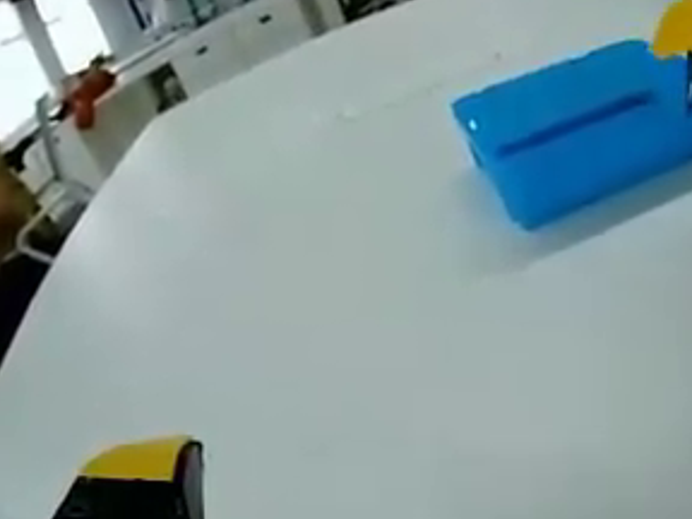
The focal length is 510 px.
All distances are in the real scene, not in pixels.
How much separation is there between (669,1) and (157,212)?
726 mm

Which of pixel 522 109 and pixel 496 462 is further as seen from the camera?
pixel 522 109

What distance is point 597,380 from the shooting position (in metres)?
0.207

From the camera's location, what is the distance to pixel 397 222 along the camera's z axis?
37.3 cm

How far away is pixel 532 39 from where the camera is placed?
1.819ft

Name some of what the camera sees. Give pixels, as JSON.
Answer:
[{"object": "container", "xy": [585, 128]}, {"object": "tweezers", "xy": [690, 78]}]

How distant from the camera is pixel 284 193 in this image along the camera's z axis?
0.495 m

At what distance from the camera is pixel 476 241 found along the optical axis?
317mm

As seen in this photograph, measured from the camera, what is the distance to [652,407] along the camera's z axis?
0.183 meters

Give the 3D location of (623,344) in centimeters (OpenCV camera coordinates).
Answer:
(12.9, 4.4, 21.3)

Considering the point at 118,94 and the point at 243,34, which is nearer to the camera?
the point at 243,34

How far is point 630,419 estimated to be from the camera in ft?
0.606

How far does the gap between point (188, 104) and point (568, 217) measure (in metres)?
0.982

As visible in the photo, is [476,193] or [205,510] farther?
[476,193]

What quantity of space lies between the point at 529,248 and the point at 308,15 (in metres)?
2.717

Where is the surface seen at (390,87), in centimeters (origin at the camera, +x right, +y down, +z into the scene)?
(5.0, -21.2, 60.4)

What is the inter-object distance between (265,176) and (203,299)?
18.3 centimetres

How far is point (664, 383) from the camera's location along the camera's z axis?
187 mm
